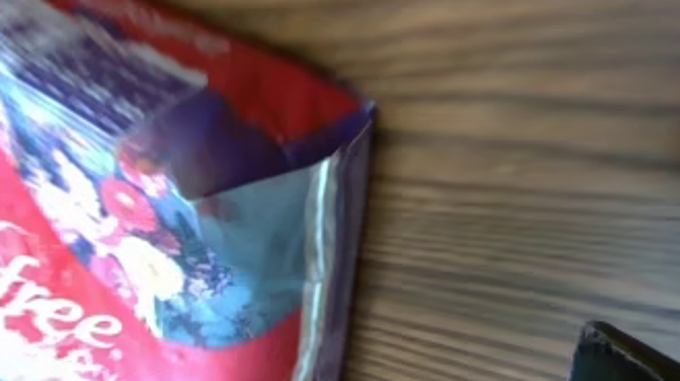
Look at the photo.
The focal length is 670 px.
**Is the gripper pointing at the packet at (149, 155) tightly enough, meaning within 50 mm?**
Yep.

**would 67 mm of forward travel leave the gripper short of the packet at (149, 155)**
Nope.

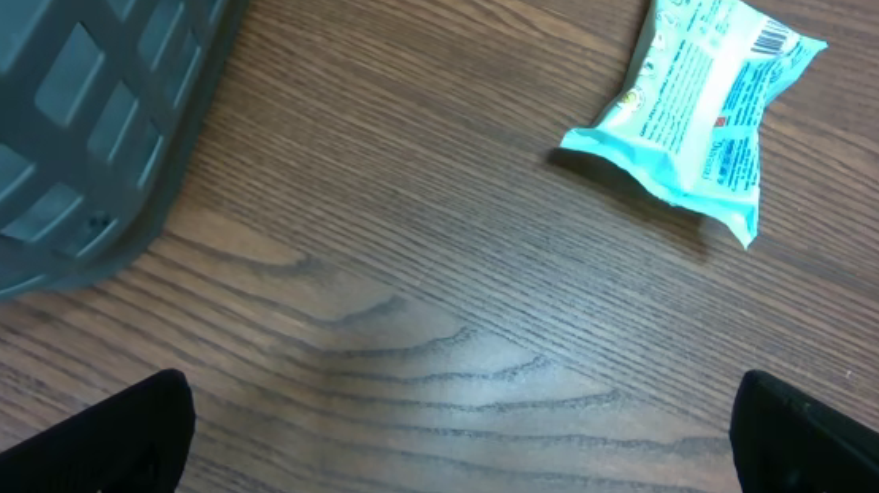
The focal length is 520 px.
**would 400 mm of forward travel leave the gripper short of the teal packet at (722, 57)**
Nope.

